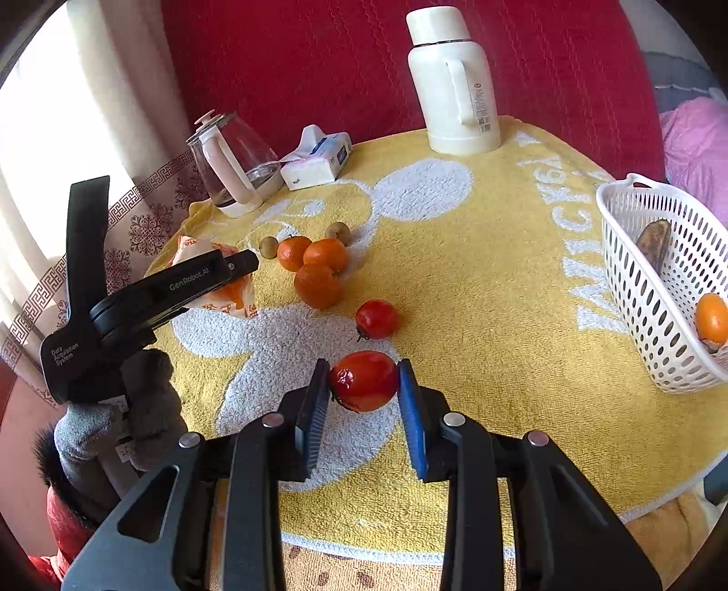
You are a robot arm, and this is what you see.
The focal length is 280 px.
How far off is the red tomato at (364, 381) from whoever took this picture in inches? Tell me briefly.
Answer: I'd say 4.4 in.
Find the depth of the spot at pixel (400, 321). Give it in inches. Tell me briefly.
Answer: It's roughly 8.1 in from the lens.
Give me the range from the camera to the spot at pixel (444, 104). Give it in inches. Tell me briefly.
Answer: It's roughly 12.3 in from the lens.
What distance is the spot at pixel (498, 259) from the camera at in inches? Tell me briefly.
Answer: The spot at pixel (498, 259) sits about 8.4 in away.
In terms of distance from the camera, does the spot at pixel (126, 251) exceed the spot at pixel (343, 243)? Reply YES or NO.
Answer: YES
